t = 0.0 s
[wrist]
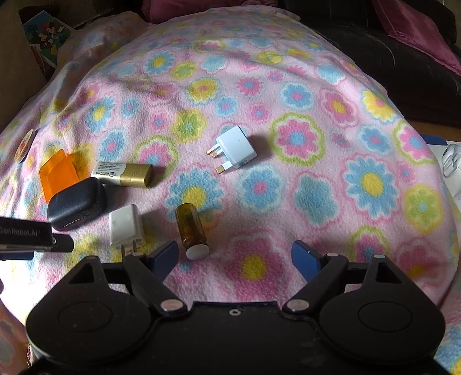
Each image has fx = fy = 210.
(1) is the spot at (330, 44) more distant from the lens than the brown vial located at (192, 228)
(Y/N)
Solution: Y.
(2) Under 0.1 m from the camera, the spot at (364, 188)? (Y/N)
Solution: N.
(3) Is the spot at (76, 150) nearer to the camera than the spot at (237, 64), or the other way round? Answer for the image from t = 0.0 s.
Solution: The spot at (76, 150).
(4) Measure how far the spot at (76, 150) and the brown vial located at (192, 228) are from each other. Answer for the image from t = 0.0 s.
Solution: 0.244 m.
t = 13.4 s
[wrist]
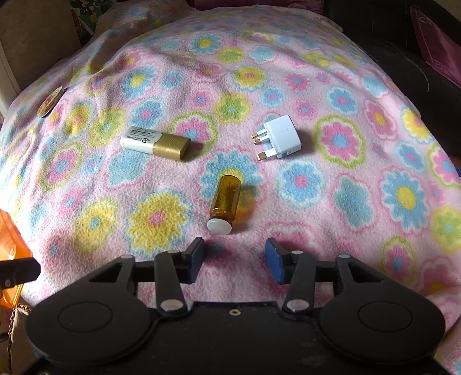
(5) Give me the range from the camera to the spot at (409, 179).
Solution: 0.186 m.
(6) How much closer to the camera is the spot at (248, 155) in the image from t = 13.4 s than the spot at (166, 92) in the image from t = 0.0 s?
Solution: 0.066 m.
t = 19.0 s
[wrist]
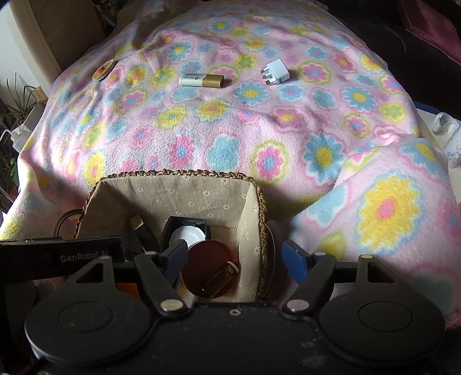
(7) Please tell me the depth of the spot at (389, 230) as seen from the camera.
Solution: 0.103 m.
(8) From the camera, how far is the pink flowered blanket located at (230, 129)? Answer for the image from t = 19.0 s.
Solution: 0.281 m.
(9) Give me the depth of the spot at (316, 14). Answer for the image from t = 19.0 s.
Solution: 0.542 m.
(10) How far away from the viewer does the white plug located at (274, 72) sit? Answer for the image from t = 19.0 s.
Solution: 0.331 m.
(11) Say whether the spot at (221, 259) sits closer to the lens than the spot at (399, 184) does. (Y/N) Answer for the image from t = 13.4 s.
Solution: Y.
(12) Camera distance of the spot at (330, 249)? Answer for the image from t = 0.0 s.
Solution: 0.168 m.
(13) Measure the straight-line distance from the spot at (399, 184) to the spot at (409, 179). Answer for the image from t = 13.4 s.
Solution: 0.019 m.
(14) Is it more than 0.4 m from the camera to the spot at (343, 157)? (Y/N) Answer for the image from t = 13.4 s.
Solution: N.
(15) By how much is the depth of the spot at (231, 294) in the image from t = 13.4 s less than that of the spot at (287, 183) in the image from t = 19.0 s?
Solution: 0.111 m.
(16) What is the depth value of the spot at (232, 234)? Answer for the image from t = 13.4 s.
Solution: 0.168 m.
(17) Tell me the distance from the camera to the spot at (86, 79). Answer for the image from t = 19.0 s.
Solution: 0.399 m.
